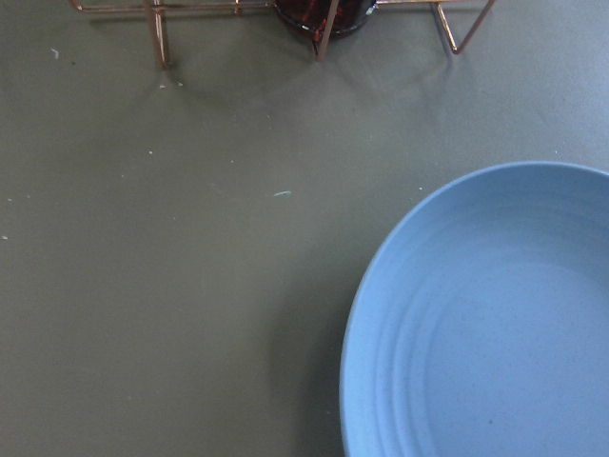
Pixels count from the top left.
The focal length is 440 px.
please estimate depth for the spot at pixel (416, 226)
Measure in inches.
8.2 inches
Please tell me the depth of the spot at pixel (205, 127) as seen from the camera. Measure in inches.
9.4 inches
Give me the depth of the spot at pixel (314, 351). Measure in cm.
20.8 centimetres
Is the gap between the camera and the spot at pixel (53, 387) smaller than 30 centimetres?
yes
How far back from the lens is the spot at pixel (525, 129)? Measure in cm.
26.8 centimetres
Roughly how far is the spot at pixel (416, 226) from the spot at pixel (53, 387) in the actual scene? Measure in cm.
17.5 centimetres
